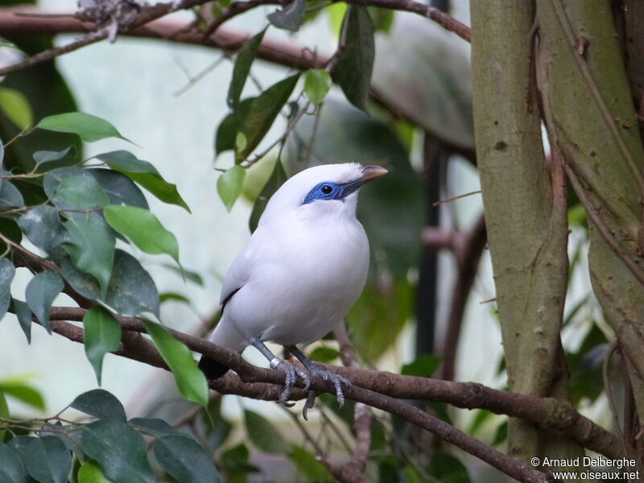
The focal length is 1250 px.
depth at the brown branch at x=392, y=387 (cm) ... 69.4
direct distance the brown branch at x=392, y=387–the green leaf at x=356, y=57 (cm) ... 24.4
the green leaf at x=356, y=57 camera range (cm) ... 82.8
